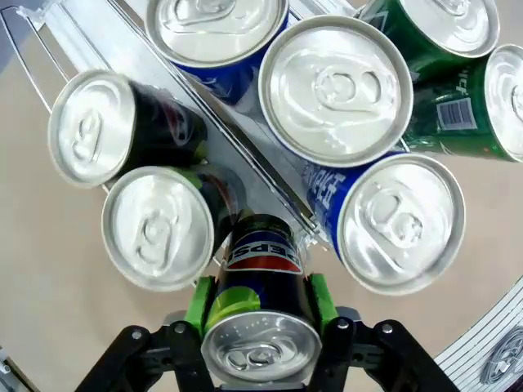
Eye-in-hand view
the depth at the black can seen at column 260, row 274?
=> approximately 12.4 centimetres
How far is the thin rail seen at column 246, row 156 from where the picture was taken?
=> approximately 23.2 centimetres
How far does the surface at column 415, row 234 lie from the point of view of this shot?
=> approximately 9.7 centimetres
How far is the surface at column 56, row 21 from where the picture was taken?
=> approximately 21.1 centimetres
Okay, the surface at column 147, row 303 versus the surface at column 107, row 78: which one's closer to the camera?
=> the surface at column 107, row 78
